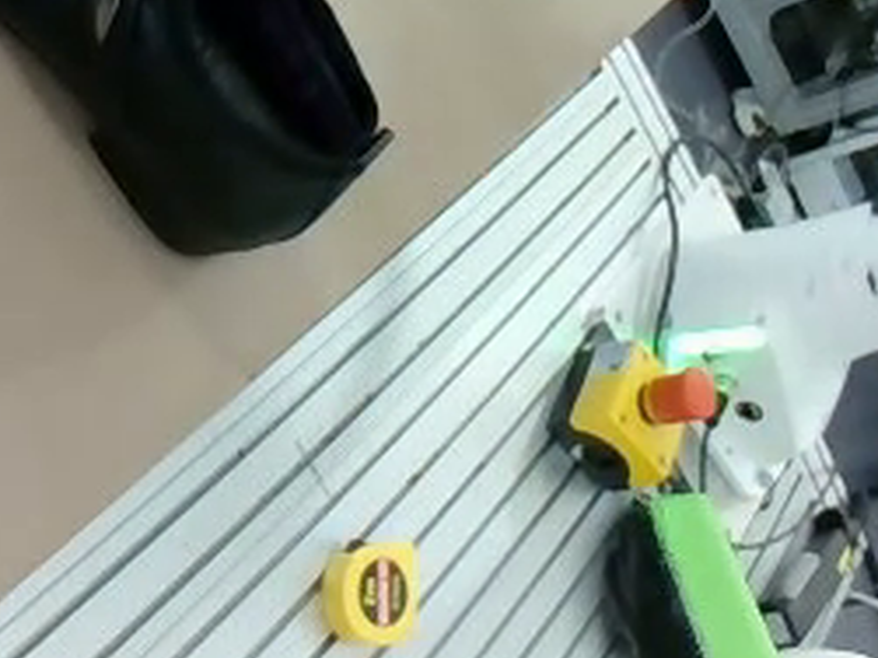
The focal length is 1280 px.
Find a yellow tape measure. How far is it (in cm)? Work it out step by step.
Position in the image: (369, 586)
Edges: (369, 544), (369, 645)
Apparent size = 645 − 544 = 101 px
True size ≈ 5.8 cm
Depth = focal length × true size / apparent size = 1280 × 5.8 / 101 = 73.5 cm
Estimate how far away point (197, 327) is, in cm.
52.0
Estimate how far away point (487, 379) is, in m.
0.835
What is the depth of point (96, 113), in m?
0.485
